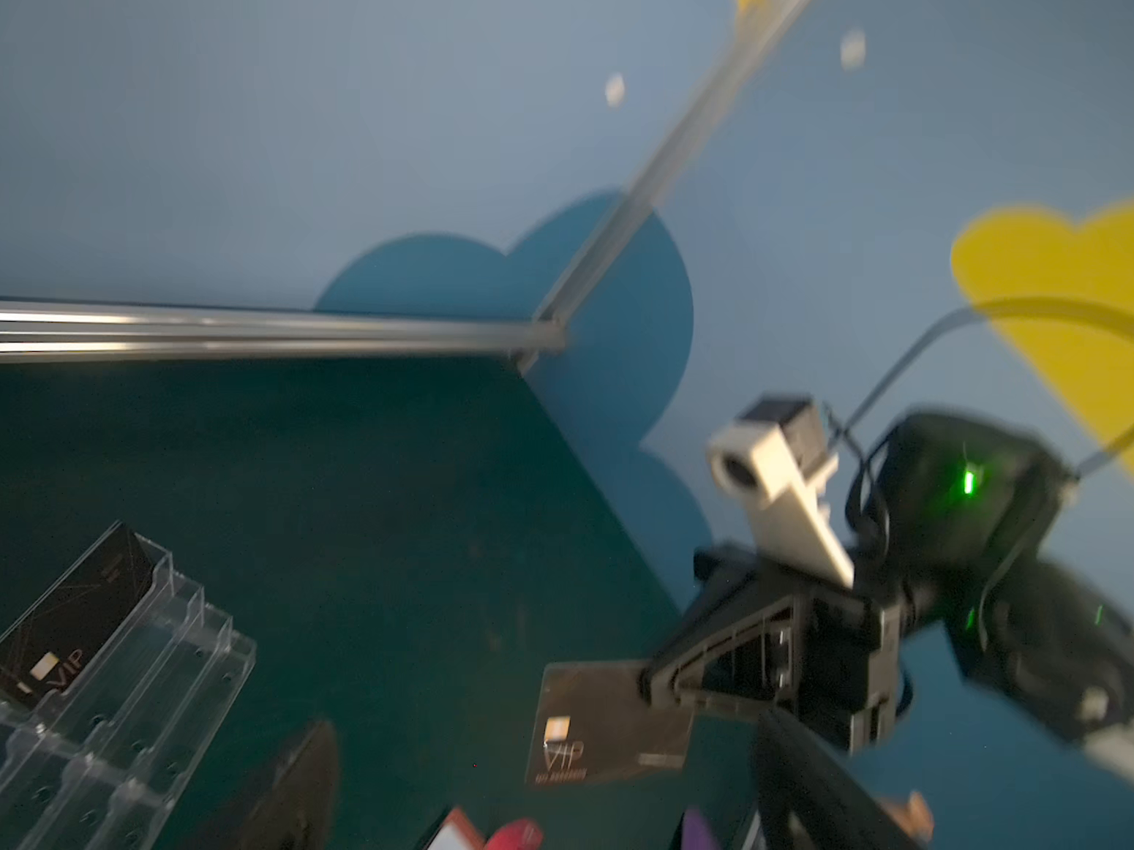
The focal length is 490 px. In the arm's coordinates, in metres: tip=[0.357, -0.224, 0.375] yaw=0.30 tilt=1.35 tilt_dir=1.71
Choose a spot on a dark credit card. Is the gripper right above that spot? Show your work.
Dark credit card: pixel (42, 653)
Where the gripper would land: below the picture
Offset right in the picture ≈ -0.119 m
Offset up in the picture ≈ 0.075 m
Picture right, in the arm's axes = (cos(yaw), sin(yaw)) = (cos(0.30), sin(0.30)) = (0.955, 0.296)
Picture up, in the arm's axes = (-sin(yaw), cos(yaw)) = (-0.296, 0.955)
Move = offset right × picture right + offset up × picture up = -0.119 × (0.955, 0.296) + 0.075 × (-0.296, 0.955) = (-0.136, 0.036) m
New position = tip + move = (0.357, -0.224) + (-0.136, 0.036) = (0.221, -0.188) m
Distance to move = √((-0.136)² + 0.036²) = 0.141 m
Lined up (within 0.02 m)? 0.141 ≥ 0.02, so no
